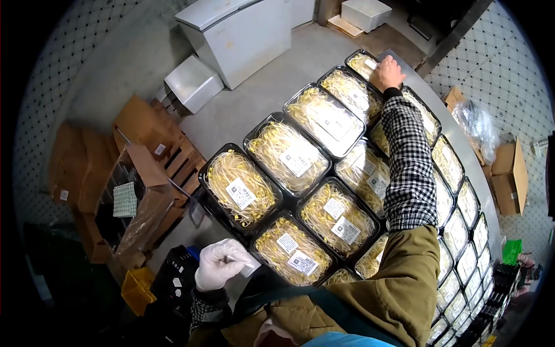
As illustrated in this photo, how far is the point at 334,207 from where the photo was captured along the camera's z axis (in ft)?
1.215

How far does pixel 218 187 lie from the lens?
37.8 centimetres

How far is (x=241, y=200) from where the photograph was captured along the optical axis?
368 millimetres

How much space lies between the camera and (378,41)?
5.404 ft

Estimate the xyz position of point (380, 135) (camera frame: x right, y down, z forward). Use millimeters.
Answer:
(238, -104, 403)

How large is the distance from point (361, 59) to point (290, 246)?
0.551 meters

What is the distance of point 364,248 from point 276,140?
31.9cm

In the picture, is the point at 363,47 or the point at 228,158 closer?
the point at 228,158

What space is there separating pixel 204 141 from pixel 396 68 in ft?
5.293

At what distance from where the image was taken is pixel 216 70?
4.469 feet

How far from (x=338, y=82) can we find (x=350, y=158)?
0.210 meters

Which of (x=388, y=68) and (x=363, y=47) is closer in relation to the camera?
(x=388, y=68)

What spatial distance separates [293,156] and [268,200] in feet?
0.360

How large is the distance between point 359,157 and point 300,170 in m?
0.147

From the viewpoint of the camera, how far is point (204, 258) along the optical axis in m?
0.241

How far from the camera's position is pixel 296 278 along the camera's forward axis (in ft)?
1.196

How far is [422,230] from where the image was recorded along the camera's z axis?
187 millimetres

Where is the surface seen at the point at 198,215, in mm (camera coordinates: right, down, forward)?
(-679, 301, 1237)

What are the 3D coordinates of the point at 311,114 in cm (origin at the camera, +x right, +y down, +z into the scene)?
(5.6, -13.8, 38.7)

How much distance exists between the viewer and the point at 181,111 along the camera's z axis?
156.4cm

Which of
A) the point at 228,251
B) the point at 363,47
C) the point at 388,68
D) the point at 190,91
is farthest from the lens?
the point at 363,47

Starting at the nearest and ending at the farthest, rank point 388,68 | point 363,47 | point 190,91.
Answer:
point 388,68
point 190,91
point 363,47

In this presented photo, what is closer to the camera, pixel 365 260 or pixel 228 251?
pixel 228 251
